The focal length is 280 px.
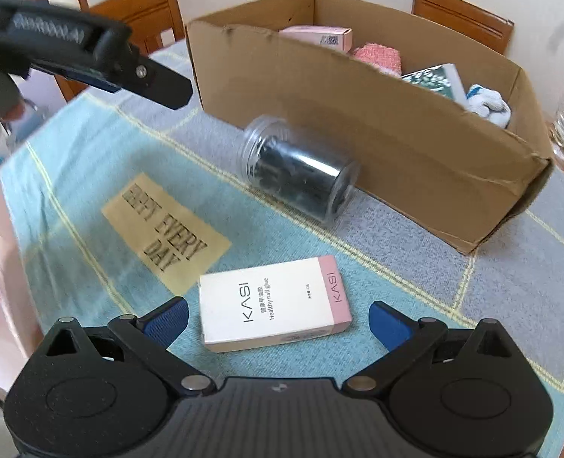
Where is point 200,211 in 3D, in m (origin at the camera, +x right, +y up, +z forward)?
(-0.061, 0.013, 0.207)

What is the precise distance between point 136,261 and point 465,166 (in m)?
0.224

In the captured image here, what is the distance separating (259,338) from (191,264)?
76mm

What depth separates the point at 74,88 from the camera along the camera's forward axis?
0.472 metres

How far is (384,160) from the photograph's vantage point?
17.1 cm

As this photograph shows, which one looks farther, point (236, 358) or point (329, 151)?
point (329, 151)

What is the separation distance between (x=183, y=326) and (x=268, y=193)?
10.8 cm

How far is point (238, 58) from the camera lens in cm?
18.6

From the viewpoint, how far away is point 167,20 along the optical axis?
1.870 feet

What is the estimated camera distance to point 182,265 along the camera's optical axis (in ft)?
0.598

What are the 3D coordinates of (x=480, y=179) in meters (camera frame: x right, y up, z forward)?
(0.114, 0.029, 0.131)

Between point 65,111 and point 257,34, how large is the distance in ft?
1.232

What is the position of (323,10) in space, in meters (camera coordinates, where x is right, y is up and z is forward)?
(0.057, 0.303, 0.298)

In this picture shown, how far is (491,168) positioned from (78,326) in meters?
0.201

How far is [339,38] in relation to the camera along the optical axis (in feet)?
0.836

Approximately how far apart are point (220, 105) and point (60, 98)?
0.596 meters

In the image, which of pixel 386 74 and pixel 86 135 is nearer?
pixel 386 74

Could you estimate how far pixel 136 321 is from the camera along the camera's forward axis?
9.0 cm

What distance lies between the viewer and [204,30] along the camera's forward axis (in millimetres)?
182

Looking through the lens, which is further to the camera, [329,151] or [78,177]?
[78,177]

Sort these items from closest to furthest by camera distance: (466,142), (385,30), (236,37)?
(466,142)
(236,37)
(385,30)

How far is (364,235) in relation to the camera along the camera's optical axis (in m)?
0.194

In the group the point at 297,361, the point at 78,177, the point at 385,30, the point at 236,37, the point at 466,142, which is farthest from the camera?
the point at 385,30
